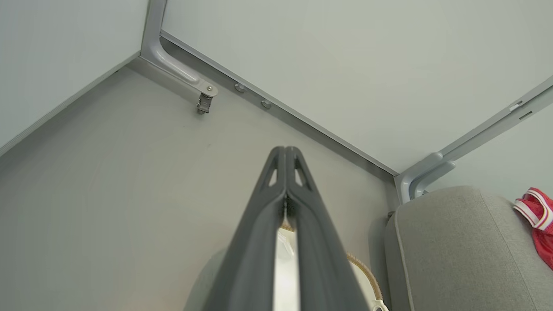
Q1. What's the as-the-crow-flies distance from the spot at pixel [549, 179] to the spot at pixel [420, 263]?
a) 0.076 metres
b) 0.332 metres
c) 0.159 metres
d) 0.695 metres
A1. d

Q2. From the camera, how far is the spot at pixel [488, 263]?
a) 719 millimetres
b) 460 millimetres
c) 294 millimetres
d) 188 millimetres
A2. b

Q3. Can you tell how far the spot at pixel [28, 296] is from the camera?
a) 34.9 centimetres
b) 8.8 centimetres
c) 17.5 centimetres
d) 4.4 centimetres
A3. a

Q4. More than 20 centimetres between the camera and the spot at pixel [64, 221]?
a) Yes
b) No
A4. a

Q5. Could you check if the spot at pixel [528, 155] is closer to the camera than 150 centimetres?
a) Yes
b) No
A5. a

